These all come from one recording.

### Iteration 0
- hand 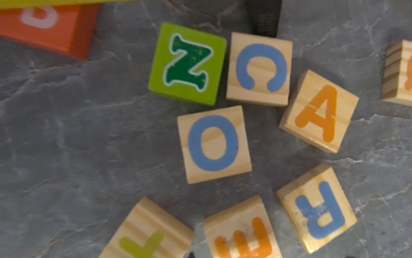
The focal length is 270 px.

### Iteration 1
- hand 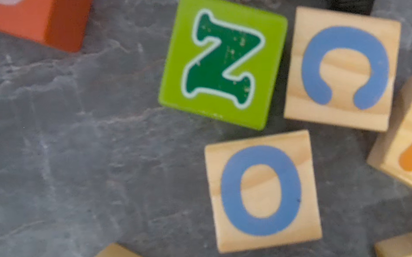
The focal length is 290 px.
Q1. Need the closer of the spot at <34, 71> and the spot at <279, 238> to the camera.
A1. When the spot at <34, 71> and the spot at <279, 238> are compared by distance to the camera, the closer is the spot at <279, 238>.

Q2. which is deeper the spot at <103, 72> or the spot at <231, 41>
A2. Out of the spot at <103, 72> and the spot at <231, 41>, the one further from the camera is the spot at <103, 72>.

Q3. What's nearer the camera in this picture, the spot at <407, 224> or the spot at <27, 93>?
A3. For the spot at <407, 224> versus the spot at <27, 93>, closer to the camera is the spot at <407, 224>.

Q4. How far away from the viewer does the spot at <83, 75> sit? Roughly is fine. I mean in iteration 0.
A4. The spot at <83, 75> appears at a camera distance of 14 cm.

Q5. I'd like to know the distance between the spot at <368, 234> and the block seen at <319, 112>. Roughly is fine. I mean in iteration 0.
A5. The distance from the spot at <368, 234> to the block seen at <319, 112> is 7 cm.

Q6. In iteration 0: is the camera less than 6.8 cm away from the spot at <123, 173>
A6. no

